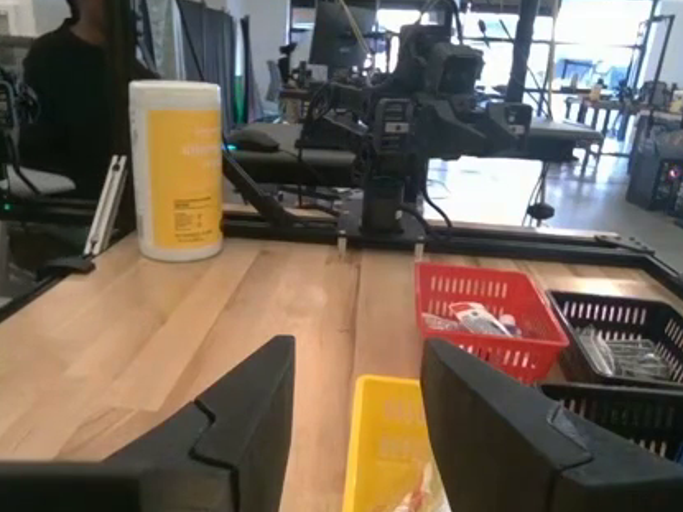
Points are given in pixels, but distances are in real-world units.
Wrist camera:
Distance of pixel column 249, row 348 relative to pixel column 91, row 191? 516 mm.
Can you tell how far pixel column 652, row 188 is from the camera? 4291 mm.
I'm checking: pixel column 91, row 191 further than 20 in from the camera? Yes.
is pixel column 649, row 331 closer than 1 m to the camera Yes.
